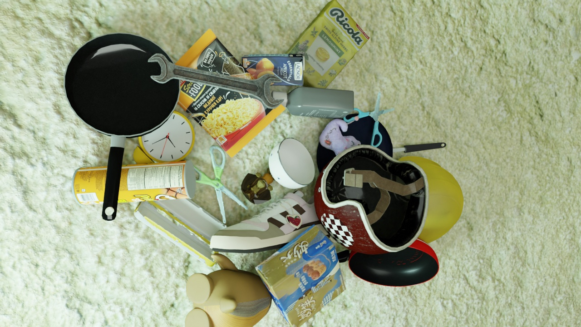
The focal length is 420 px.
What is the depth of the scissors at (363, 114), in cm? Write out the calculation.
Edge pixels: (348, 123), (380, 92)
True size parallel to the image plane ≈ 10.5 cm
Size in the image = sqrt((380 - 348)^2 + (123 - 92)^2) = 45 px
Depth = focal length * true size / size in the image = 420 * 10.5 / 45 = 98.0 cm
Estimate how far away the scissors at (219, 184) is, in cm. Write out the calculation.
Edge pixels: (219, 146), (245, 209)
True size parallel to the image plane ≈ 15.0 cm
Size in the image = sqrt((245 - 219)^2 + (209 - 146)^2) = 68 px
Depth = focal length * true size / size in the image = 420 * 15.0 / 68 = 92.6 cm
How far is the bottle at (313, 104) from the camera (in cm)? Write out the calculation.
Edge pixels: (273, 98), (354, 106)
True size parallel to the image plane ≈ 17.6 cm
Size in the image = sqrt((354 - 273)^2 + (106 - 98)^2) = 81 px
Depth = focal length * true size / size in the image = 420 * 17.6 / 81 = 91.3 cm
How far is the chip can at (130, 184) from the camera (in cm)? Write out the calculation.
Edge pixels: (72, 186), (195, 178)
True size parallel to the image plane ≈ 23.9 cm
Size in the image = sqrt((195 - 72)^2 + (186 - 178)^2) = 123 px
Depth = focal length * true size / size in the image = 420 * 23.9 / 123 = 81.6 cm
